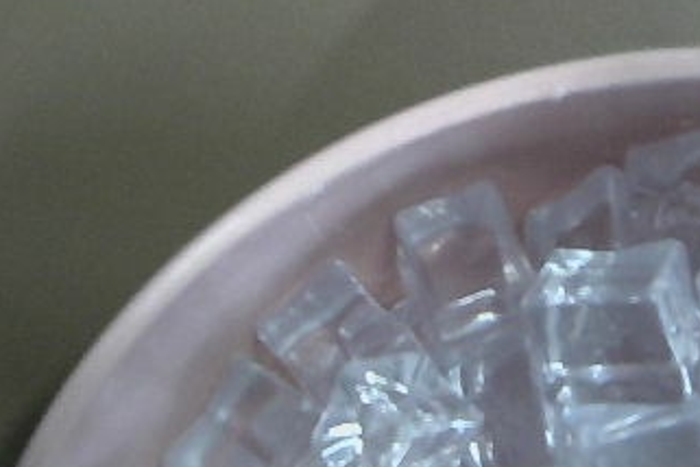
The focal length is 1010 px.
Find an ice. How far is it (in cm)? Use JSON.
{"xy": [642, 385], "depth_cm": 16.3}
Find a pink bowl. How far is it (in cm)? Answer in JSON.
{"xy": [336, 175], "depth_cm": 12.3}
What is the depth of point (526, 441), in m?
0.165
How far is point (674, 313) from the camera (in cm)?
16.3
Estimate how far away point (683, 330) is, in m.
0.163
